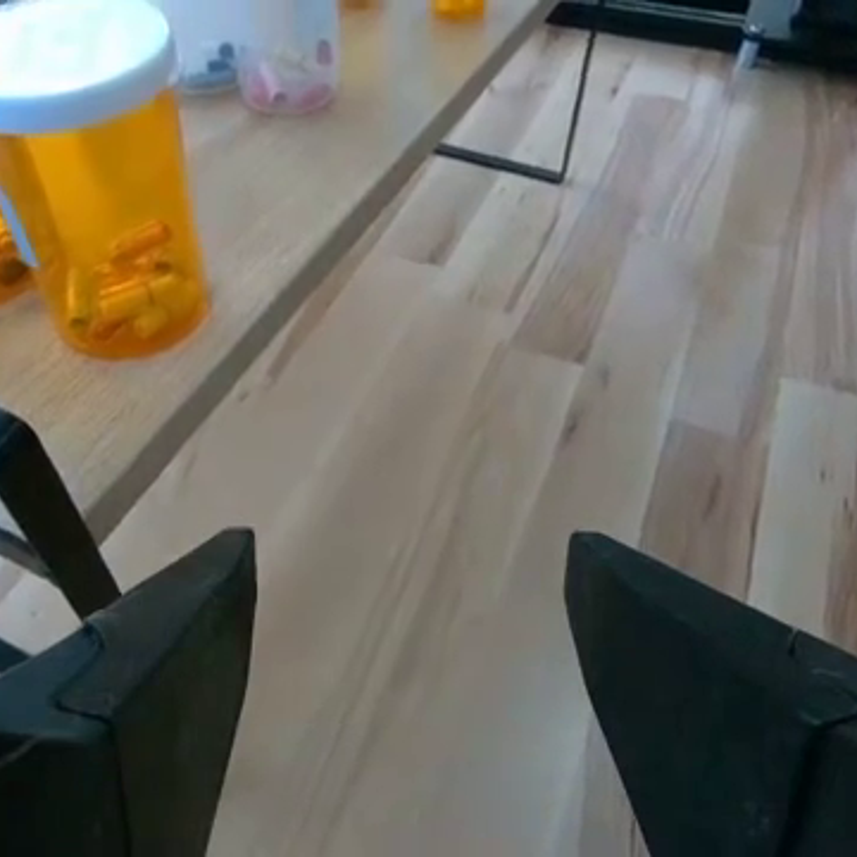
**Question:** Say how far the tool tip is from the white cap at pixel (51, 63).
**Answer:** I'd put it at 111 mm.

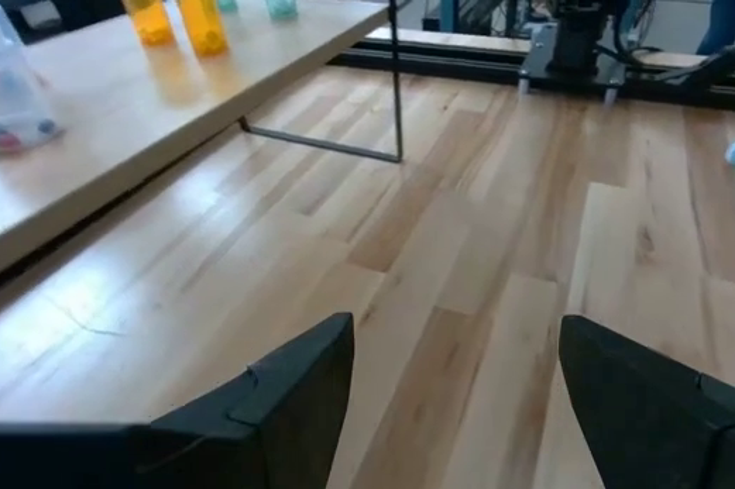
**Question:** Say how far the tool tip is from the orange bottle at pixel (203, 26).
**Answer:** I'd put it at 298 mm.

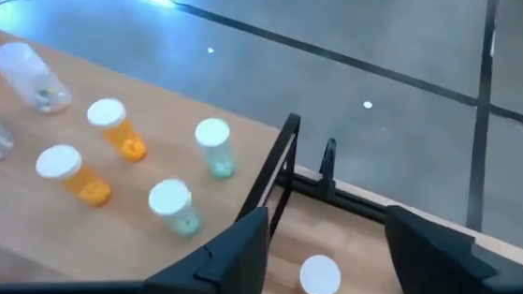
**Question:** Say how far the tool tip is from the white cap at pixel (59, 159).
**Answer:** I'd put it at 212 mm.

